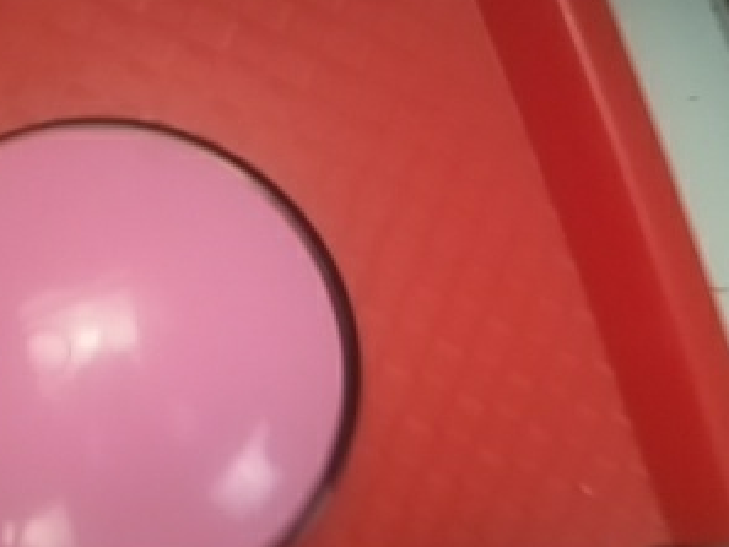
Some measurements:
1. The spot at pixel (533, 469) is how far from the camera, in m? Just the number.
0.162
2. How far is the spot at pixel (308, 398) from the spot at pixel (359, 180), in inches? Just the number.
2.2
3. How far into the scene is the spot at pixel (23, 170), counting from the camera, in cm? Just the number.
11.0
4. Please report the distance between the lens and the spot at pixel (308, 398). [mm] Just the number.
117
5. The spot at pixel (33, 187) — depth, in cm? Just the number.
10.9
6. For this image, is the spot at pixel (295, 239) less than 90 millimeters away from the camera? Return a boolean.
False
